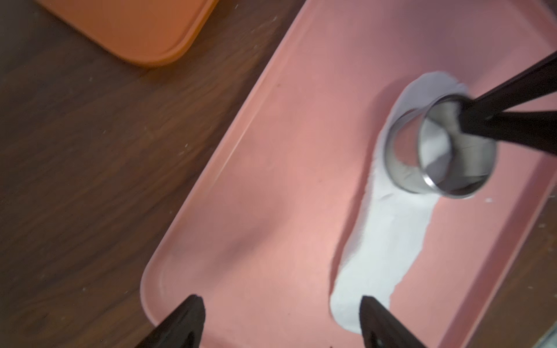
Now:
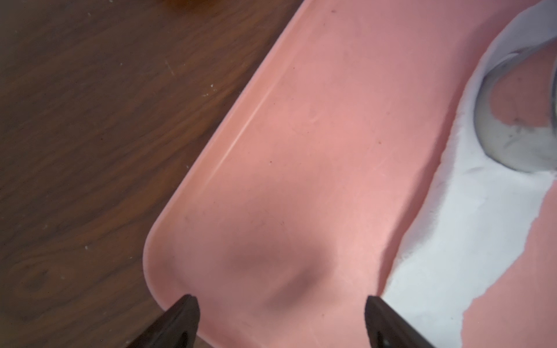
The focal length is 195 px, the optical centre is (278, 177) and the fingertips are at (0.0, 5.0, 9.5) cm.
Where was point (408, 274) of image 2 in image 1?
[348, 275]
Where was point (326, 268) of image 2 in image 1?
[288, 279]
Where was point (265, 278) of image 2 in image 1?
[242, 291]
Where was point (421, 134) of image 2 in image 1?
[348, 173]
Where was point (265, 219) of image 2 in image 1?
[238, 247]
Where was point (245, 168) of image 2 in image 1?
[220, 209]
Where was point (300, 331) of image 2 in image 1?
[272, 329]
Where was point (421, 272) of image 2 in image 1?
[356, 272]
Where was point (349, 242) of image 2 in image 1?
[304, 257]
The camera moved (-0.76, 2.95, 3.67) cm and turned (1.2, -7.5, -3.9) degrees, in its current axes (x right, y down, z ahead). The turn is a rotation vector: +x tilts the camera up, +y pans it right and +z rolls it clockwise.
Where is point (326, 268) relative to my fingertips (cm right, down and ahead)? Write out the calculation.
Match in image 1: (288, 279)
Lens distortion: small
With the camera's turn undone = (288, 279) rotated by (-1.2, 7.5, 3.9) degrees = (307, 287)
Shift in x = 307 - 326 = -19 px
Pixels from centre = 307 - 278 = 29 px
Depth = (focal length * move right - pixels from centre * move ahead) / shift = (195 * (-0.76) - 29 * 3.67) / (-19) = (-148.2 - 106.43) / (-19) = -254.63 / (-19) = 13.4 cm
Right of the camera ~ 3.3 cm
Down from the camera ~ 5.8 cm
From the fingertips = (right, down, depth) - fingertips = (3.3, 5.8, 13.4) - (0.0, 5.0, 9.5) = (3.3, 0.8, 3.9) cm
Between the fingers? no
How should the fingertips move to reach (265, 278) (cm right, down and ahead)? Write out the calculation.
Match in image 1: (242, 291)
Lens distortion: small, but non-square pixels can throw off triangulation
Depth ~ 12.5 cm
Right of the camera ~ -0.9 cm
Down from the camera ~ 6.1 cm
From the fingertips = (right, down, depth) - fingertips = (-0.9, 6.1, 12.5) - (0.0, 5.0, 9.5) = (-0.9, 1.1, 3.0) cm
Between the fingers? no
